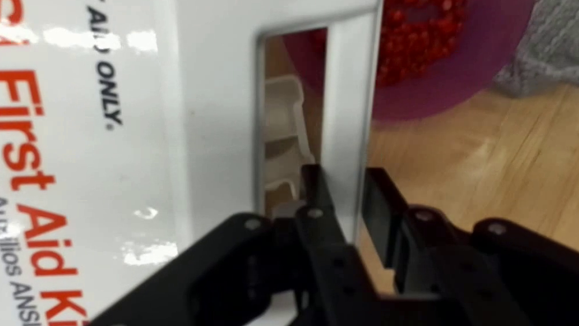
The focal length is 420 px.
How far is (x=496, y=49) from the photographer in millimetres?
221

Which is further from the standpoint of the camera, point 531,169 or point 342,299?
point 531,169

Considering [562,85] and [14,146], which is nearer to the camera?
[14,146]

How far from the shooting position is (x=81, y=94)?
13.1 cm

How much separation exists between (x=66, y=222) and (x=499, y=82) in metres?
0.25

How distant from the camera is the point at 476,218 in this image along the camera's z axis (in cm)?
29.9

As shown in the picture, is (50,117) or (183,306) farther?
(50,117)

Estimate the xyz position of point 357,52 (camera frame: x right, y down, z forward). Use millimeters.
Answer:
(22, -36, 139)

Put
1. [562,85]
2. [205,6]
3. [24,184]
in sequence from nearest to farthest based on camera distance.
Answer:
[205,6], [24,184], [562,85]

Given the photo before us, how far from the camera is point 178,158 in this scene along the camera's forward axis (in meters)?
0.14

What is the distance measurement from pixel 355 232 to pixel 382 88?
0.11 m

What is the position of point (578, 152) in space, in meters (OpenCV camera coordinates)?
(0.190, -0.007, 0.288)

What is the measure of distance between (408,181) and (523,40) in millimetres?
108

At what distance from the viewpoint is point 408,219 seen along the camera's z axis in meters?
0.13

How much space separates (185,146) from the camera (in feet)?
0.46

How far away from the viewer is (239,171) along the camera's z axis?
0.14 m

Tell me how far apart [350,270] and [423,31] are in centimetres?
18.5

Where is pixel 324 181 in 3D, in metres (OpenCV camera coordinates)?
(0.013, 0.007, 0.154)

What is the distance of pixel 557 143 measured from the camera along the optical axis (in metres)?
0.29

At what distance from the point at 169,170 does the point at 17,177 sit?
0.171ft

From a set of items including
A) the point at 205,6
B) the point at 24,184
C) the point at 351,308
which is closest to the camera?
the point at 351,308

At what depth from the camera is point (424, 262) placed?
10.9 cm

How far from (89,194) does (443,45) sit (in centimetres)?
19.9
